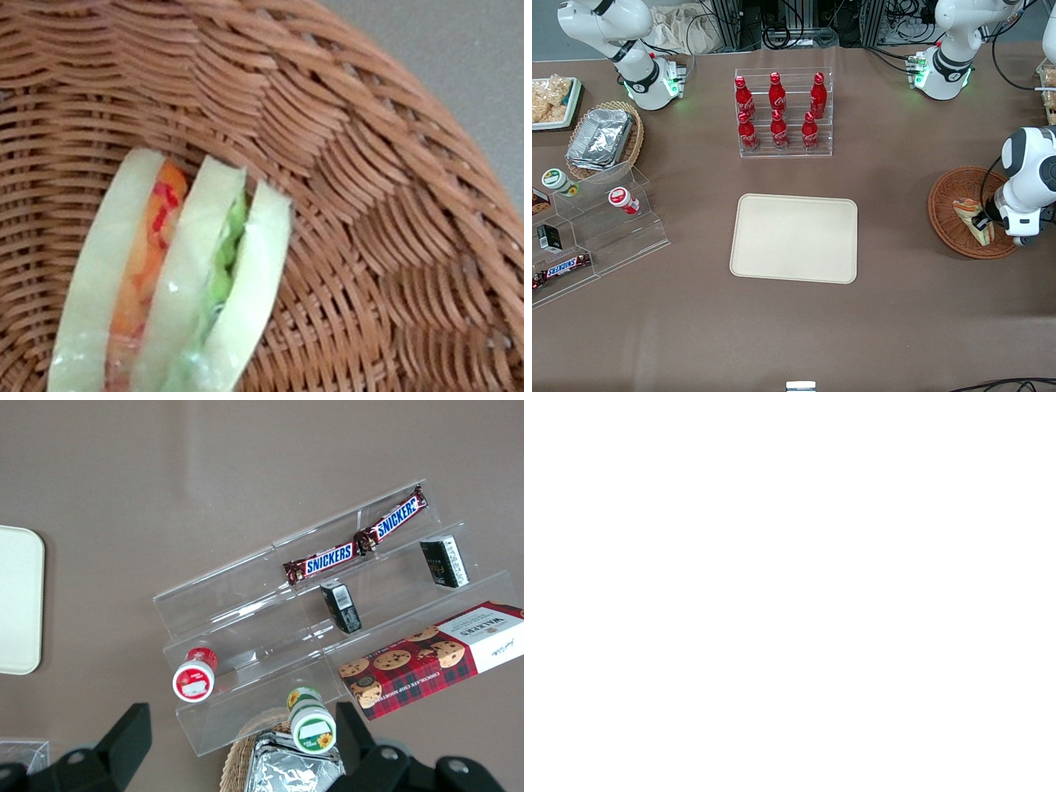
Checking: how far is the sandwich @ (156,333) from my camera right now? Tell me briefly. 6.2 inches or so.
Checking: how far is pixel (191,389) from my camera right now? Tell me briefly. 5.9 inches or so.
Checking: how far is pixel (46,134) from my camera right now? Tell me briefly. 7.9 inches or so.
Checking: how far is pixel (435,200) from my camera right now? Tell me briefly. 6.6 inches or so.
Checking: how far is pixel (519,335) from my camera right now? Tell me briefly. 6.5 inches or so.
